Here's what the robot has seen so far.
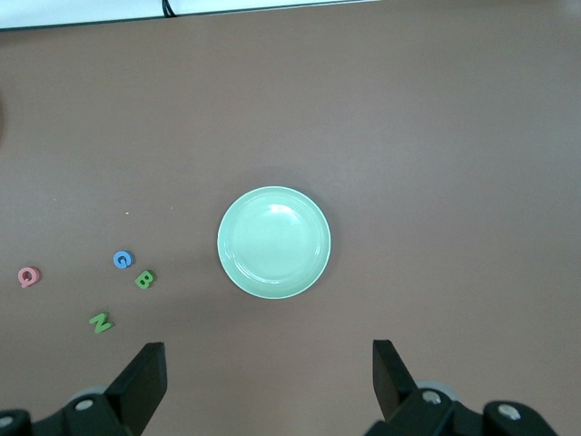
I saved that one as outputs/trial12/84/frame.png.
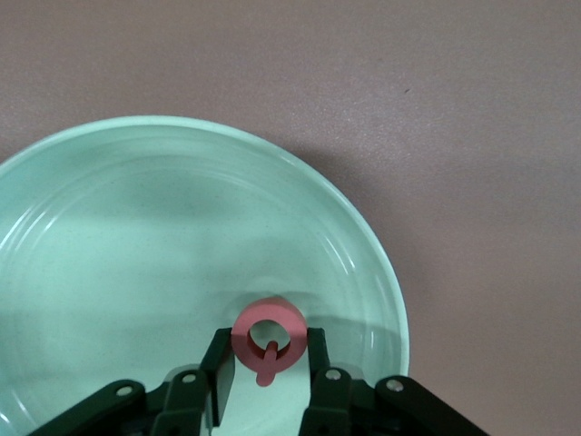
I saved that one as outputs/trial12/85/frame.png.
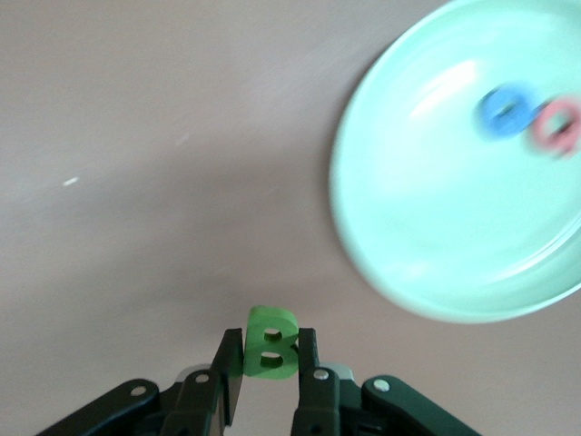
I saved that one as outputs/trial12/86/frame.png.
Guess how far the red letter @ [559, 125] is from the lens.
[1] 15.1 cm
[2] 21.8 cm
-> 2
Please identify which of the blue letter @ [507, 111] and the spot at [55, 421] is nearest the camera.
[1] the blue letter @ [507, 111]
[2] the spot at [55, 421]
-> 1
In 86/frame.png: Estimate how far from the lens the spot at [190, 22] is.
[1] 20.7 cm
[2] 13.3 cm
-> 1
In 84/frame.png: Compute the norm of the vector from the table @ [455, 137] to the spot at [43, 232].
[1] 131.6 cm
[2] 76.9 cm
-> 2
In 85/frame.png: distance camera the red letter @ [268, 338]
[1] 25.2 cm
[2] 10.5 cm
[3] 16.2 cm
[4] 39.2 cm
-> 3
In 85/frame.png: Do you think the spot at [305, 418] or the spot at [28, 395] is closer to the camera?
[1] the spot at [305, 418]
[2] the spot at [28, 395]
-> 1
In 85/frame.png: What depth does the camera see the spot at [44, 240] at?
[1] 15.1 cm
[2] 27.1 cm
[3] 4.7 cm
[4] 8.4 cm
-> 1
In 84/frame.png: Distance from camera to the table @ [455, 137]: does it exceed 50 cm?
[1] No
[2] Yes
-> 2
